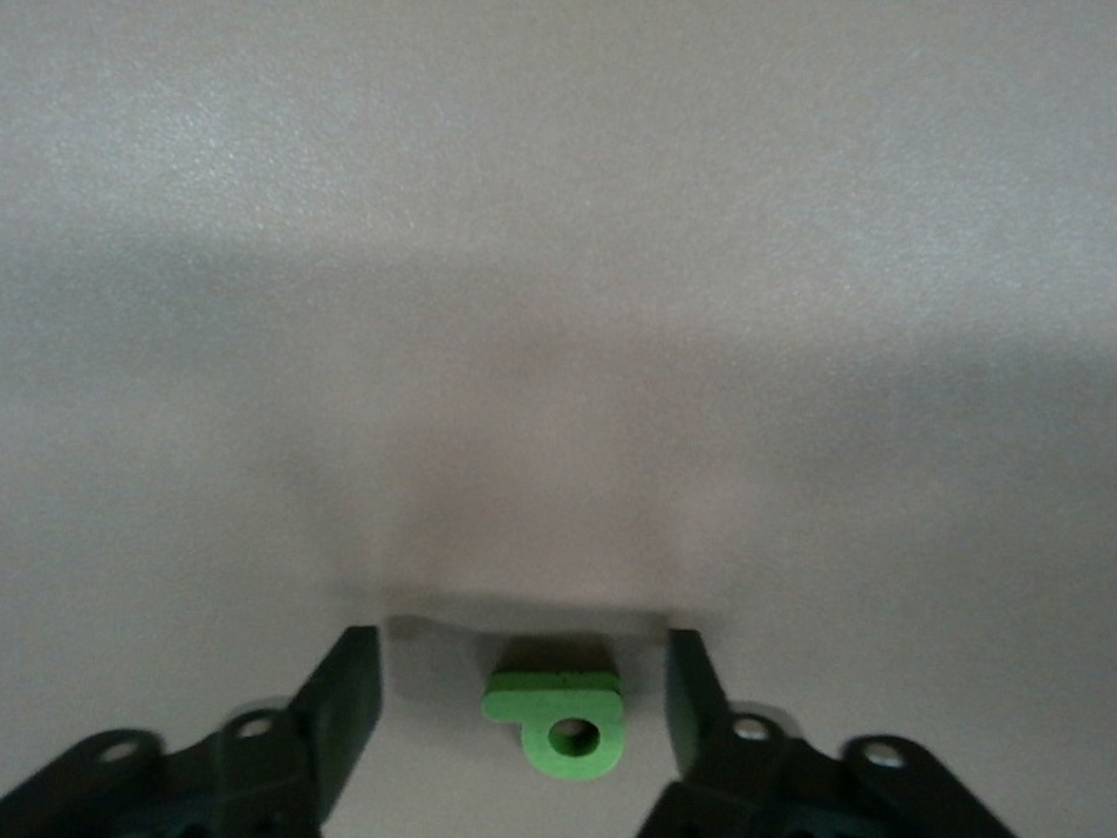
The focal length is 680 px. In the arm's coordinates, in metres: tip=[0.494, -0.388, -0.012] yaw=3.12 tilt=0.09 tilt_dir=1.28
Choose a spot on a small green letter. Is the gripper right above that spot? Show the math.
Small green letter: pixel (557, 718)
Spot straight below the gripper: (521, 682)
Gap right in the picture ≈ 0.009 m
Gap up in the picture ≈ -0.002 m
Picture right, in the arm's axes = (cos(yaw), sin(yaw)) = (cos(3.12), sin(3.12)) = (-1.000, 0.022)
Picture up, in the arm's axes = (-sin(yaw), cos(yaw)) = (-0.022, -1.000)
Move = gap right * picture right + gap up * picture up = 0.009 * (-1.000, 0.022) + (-0.002) * (-0.022, -1.000) = (-0.009, 0.002) m
New position = tip + move = (0.494, -0.388) + (-0.009, 0.002) = (0.485, -0.386) m
Length of the move = sqrt((-0.009)^2 + 0.002^2) = 0.009 m
Lined up (within 0.02 m)? 0.009 < 0.02, so yes
